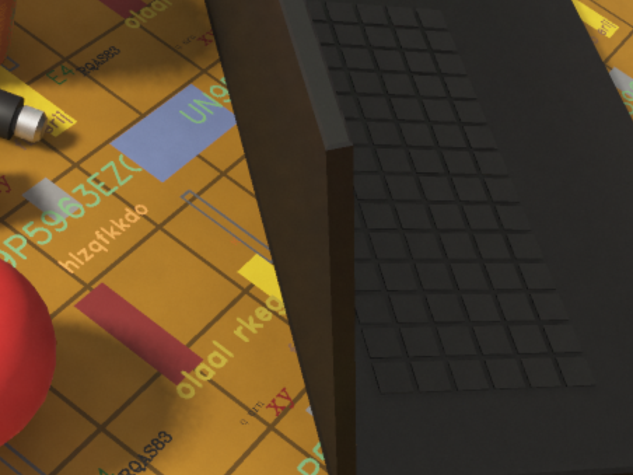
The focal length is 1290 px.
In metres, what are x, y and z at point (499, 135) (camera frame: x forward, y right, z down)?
(0.710, 0.100, -0.056)

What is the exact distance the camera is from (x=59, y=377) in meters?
0.543

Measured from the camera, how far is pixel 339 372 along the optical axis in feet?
1.506

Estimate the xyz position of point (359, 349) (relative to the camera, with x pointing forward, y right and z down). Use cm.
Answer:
(58.4, 1.9, 5.1)

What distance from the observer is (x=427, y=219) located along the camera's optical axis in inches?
25.60

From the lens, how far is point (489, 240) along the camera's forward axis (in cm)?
65.3

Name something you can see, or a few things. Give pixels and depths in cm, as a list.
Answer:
- laptop (467,229): 65.5 cm

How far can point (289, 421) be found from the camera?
1.847ft

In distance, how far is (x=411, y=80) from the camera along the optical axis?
2.358 ft

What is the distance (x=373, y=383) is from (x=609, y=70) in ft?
1.049

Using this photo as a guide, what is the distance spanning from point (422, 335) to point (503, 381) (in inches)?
1.68

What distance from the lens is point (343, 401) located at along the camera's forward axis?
476 mm

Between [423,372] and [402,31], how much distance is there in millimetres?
238

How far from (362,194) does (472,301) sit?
0.079 m

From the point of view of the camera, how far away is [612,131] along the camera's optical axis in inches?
29.19
